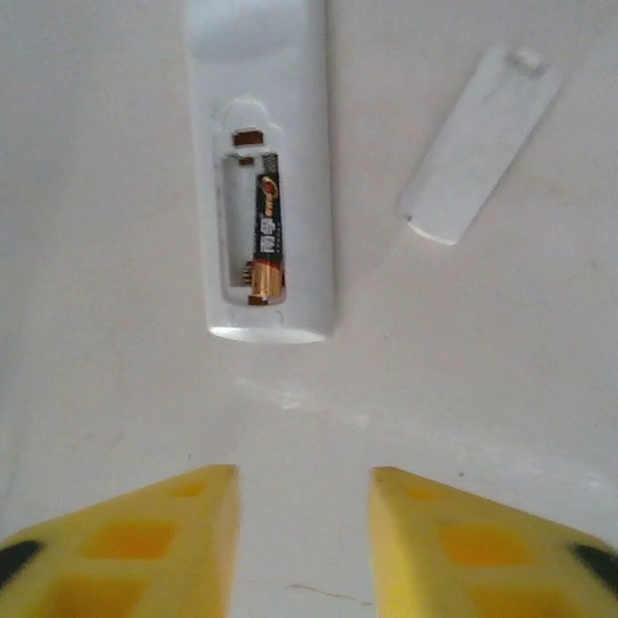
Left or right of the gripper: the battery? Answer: Left
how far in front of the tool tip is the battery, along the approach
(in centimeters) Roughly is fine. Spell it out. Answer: Nine centimetres
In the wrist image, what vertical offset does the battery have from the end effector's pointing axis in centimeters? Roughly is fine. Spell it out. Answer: Up: one centimetre
